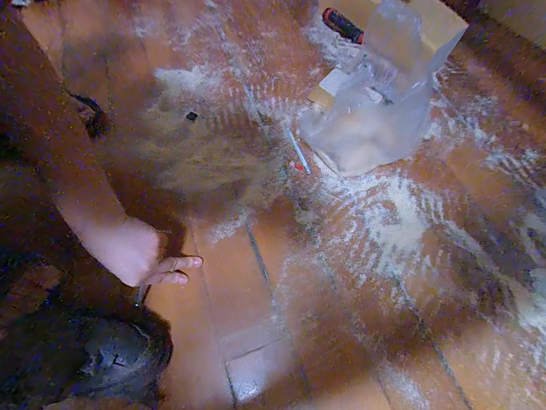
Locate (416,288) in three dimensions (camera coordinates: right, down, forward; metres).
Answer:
(0.211, 0.122, 0.363)

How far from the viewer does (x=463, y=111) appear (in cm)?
49.6

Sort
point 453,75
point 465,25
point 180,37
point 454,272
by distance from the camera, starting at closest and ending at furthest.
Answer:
point 454,272 < point 465,25 < point 453,75 < point 180,37

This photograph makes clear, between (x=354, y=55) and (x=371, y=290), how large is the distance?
48.4cm

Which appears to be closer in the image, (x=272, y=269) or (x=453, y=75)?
(x=272, y=269)

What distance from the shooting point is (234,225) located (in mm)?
405

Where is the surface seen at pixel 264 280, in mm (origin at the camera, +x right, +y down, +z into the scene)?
(-13, 114, 373)

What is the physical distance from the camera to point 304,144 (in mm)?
458

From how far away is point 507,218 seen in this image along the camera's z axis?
0.407 metres

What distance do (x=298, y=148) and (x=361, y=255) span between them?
215 millimetres

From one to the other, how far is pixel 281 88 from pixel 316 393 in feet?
1.747

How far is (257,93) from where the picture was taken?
0.518 metres

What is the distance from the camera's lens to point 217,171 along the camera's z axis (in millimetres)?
449

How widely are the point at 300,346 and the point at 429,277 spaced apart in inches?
8.51

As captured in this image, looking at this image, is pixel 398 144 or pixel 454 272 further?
pixel 398 144

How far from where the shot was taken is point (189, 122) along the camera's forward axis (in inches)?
19.30

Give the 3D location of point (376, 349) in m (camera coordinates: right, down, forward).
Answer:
(0.139, 0.194, 0.333)

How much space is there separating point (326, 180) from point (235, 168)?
0.164 m

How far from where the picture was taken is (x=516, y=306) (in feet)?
1.149

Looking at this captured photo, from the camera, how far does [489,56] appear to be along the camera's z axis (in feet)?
1.688

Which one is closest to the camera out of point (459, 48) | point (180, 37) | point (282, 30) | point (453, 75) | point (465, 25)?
point (465, 25)

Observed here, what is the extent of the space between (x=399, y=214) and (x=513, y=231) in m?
0.181

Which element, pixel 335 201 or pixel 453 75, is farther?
pixel 453 75
